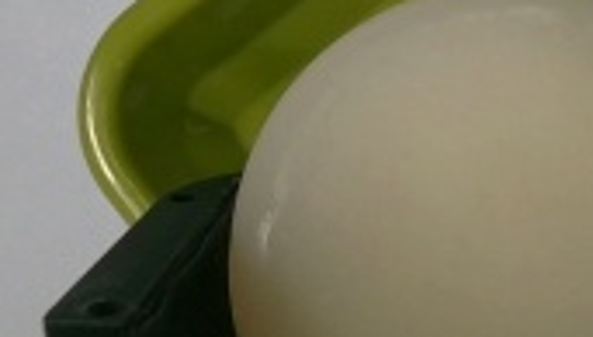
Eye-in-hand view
What is the distance between the camera and the point at (x=587, y=244)?
1. 40 millimetres 2. 22 millimetres 3. 12 millimetres 4. 72 millimetres
Answer: 4
the green soap dish located at (x=216, y=46) further than 200 millimetres from cam
1. No 2. Yes
Answer: 1
What's the as-the-crow-flies distance from the green soap dish located at (x=216, y=46) to the round cream-white soap bar located at (x=521, y=269)?
1. 110 millimetres 2. 76 millimetres
Answer: 2
Estimate how far from the lens the point at (x=442, y=92) is.
1. 76 millimetres 2. 129 millimetres 3. 221 millimetres
Answer: 1
What's the z-distance of the round cream-white soap bar located at (x=521, y=269) from the camera?
1. 74 millimetres 2. 45 millimetres
Answer: 1
the camera and the point at (x=147, y=12) more than 60 millimetres apart?
1. Yes 2. No
Answer: 1
Estimate the true distance between the point at (x=293, y=265) and the point at (x=147, y=12).
1. 202 millimetres 2. 109 millimetres 3. 59 millimetres 4. 373 millimetres
Answer: 3
